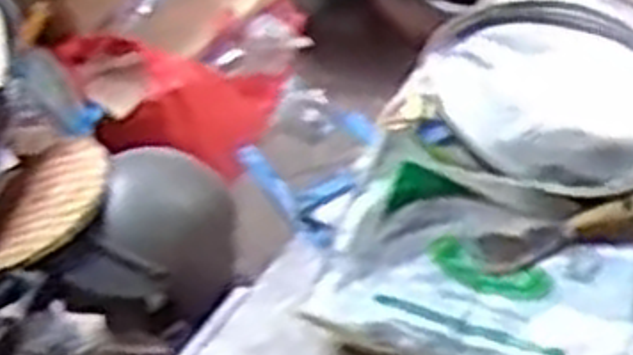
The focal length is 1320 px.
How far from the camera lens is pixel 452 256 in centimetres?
126.9

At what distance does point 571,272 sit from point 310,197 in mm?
257

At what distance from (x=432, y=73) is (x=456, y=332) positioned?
1.137ft

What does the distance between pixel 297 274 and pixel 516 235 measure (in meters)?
0.217

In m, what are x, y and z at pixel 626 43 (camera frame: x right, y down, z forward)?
(0.324, -0.141, 1.391)

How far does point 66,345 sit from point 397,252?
1.703 ft

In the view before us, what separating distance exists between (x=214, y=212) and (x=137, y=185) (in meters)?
0.111

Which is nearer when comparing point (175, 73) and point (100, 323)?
point (100, 323)

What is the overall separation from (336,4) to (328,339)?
137.7cm

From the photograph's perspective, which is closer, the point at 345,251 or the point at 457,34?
the point at 345,251

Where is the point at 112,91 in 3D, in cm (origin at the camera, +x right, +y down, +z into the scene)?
(-30.3, -12.8, 194.3)

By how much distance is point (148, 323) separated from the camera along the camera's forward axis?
65.02 inches

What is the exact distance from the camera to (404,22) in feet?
8.059

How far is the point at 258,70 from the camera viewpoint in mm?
2041

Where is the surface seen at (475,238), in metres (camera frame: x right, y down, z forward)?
(0.152, 0.058, 1.281)

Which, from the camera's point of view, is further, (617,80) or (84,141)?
(84,141)

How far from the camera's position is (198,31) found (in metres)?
2.024

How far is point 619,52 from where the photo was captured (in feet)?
4.569

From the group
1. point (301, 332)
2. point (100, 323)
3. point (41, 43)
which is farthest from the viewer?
point (41, 43)

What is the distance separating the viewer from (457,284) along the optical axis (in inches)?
49.43

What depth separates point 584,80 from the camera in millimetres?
1410

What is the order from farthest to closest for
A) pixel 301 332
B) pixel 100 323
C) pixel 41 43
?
pixel 41 43
pixel 100 323
pixel 301 332

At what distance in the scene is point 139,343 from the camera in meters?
1.639
